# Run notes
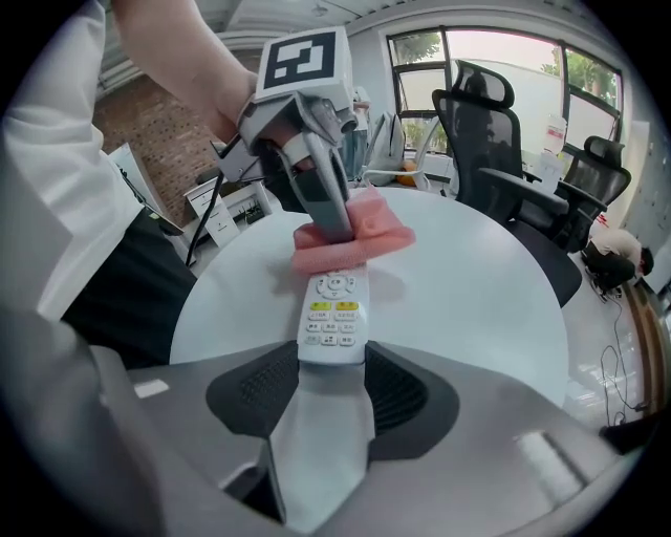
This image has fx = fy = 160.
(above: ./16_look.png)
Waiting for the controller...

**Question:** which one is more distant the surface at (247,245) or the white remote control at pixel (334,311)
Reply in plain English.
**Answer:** Of the pair the surface at (247,245) and the white remote control at pixel (334,311), the one farther out is the surface at (247,245).

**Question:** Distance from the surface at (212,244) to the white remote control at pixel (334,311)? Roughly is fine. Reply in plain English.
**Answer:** Taking depth into account, the white remote control at pixel (334,311) and the surface at (212,244) are 247 centimetres apart.

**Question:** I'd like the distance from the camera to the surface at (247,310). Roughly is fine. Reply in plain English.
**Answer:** The surface at (247,310) has a depth from the camera of 16 centimetres.

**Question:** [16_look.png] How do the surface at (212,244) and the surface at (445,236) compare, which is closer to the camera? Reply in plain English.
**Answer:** Measured from the camera, the closer of the surface at (212,244) and the surface at (445,236) is the surface at (445,236).

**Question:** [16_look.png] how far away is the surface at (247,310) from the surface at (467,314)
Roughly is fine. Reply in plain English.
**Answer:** distance from the surface at (467,314) to the surface at (247,310) is roughly 22 centimetres

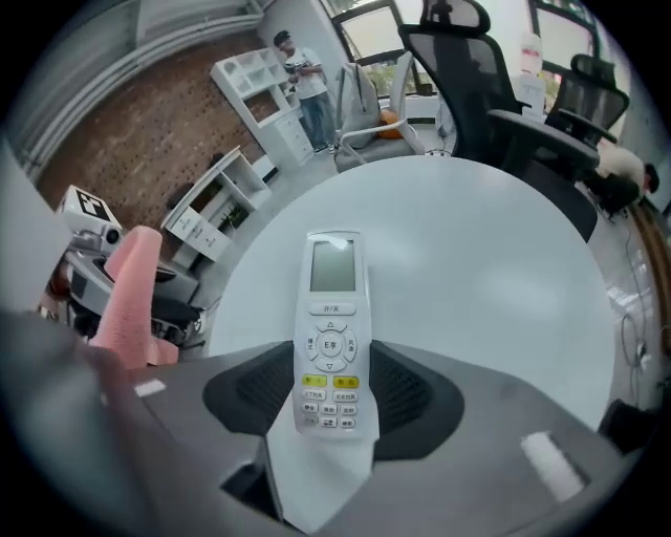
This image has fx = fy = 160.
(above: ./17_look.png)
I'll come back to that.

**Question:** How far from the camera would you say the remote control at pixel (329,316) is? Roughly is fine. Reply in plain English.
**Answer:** The remote control at pixel (329,316) appears at a camera distance of 10 centimetres.

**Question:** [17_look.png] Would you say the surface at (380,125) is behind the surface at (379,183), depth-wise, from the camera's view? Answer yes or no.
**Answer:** yes

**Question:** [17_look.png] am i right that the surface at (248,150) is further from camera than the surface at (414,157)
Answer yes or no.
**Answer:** yes

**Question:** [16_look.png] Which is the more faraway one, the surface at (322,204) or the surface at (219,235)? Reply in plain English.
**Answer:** Depth comparison of the surface at (322,204) and the surface at (219,235): the farther is the surface at (219,235).

